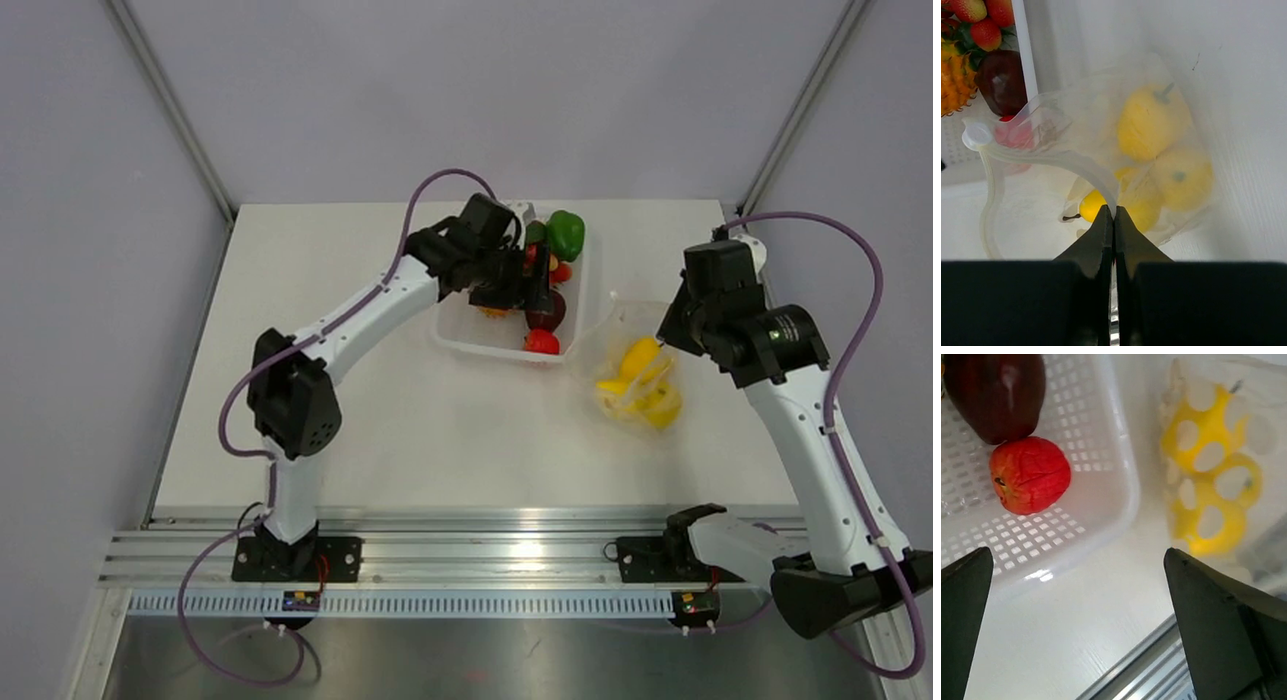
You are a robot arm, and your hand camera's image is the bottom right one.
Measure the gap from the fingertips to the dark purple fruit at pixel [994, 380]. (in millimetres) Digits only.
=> 150
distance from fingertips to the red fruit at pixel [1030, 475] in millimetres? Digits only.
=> 122
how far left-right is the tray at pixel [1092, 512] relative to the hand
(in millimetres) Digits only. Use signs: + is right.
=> 7
